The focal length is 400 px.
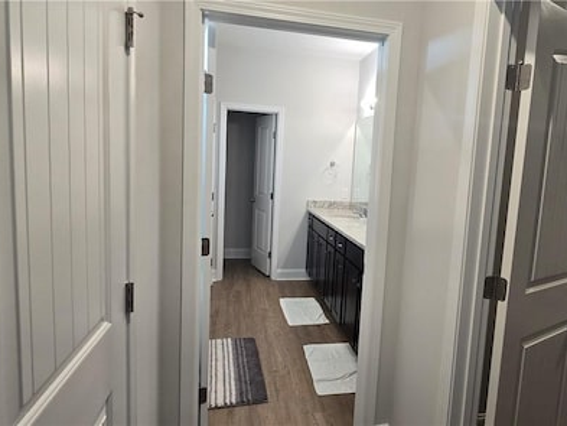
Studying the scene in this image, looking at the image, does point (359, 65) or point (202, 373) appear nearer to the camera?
point (202, 373)

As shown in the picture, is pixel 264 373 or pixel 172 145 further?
pixel 264 373

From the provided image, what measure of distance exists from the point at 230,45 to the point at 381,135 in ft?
10.6

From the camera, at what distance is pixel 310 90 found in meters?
4.65

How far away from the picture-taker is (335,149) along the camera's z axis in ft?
15.8

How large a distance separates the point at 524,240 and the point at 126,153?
1280 millimetres

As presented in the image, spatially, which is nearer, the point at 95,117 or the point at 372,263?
the point at 95,117

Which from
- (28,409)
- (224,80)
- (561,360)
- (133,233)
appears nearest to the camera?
(28,409)

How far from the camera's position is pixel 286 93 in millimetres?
4630

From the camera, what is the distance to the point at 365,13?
1.71 metres

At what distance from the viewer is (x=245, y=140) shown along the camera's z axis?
557cm

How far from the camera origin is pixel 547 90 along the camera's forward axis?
122 centimetres

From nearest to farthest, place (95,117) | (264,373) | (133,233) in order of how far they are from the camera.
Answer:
(95,117)
(133,233)
(264,373)

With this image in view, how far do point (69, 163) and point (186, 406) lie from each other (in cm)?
139

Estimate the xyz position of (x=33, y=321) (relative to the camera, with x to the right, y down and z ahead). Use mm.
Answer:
(-411, 180, 709)

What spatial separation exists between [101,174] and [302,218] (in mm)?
3934

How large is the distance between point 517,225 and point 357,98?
3.74m

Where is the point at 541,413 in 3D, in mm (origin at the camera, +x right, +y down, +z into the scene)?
(1029, 798, 1473)

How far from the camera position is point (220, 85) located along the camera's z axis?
4.59m

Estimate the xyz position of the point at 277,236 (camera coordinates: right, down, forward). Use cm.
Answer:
(-5, 28, 479)

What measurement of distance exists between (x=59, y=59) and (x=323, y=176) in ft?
13.7

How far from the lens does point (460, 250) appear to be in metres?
1.34

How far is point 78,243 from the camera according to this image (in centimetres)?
88
